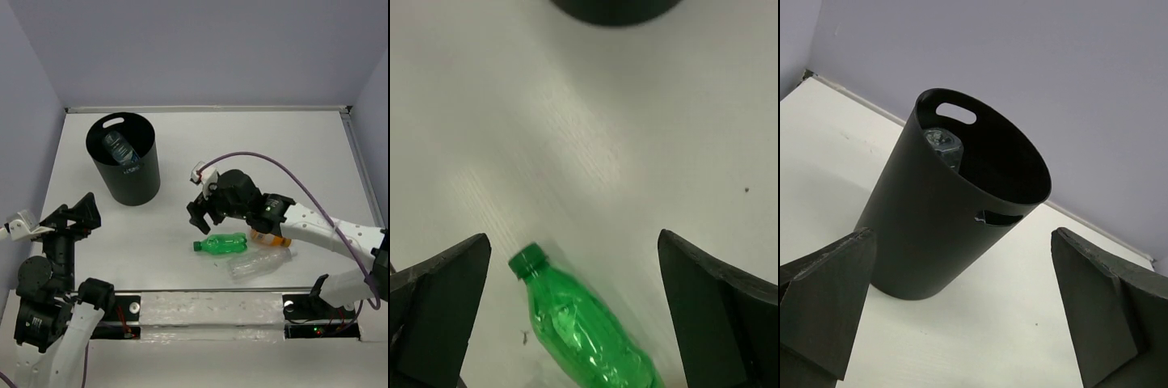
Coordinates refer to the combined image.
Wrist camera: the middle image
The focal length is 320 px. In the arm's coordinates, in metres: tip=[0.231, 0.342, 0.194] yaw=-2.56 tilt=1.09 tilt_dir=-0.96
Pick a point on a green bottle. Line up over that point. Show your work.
Green bottle: at (583, 331)
Where the gripper would land: (590, 251)
Error right in the image ~ -0.004 m
Error up in the image ~ -0.063 m
Image right, in the arm's axes = (cos(yaw), sin(yaw)) = (cos(-2.56), sin(-2.56)) = (-0.836, -0.549)
Image up, in the arm's axes = (-sin(yaw), cos(yaw)) = (0.549, -0.836)
Move = error right * image right + error up * image up = -0.004 * (-0.836, -0.549) + (-0.063) * (0.549, -0.836) = (-0.031, 0.055) m
Goal = tip + move = (0.231, 0.342) + (-0.031, 0.055) = (0.200, 0.397) m
Length of the move = sqrt((-0.031)**2 + 0.055**2) = 0.063 m
Already lined up (within 0.02 m)? 0.063 >= 0.02, so no
